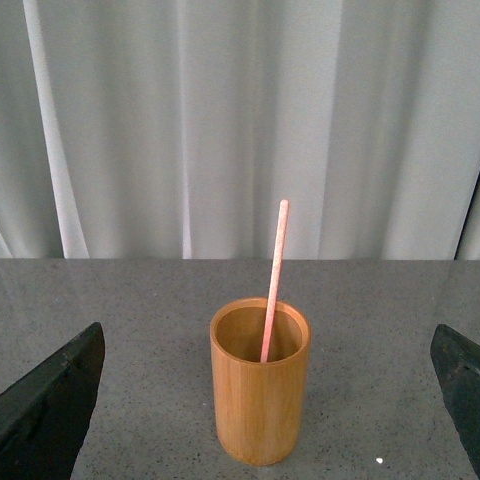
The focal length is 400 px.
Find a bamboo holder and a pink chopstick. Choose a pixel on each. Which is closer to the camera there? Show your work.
Bamboo holder: pixel (259, 401), depth ≈ 31.4 cm
Pink chopstick: pixel (276, 271), depth ≈ 35.0 cm
Depths: 31.4 < 35.0
Answer: bamboo holder
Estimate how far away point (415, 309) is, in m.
0.552
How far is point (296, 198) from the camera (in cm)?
61.2
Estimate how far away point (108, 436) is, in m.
0.388
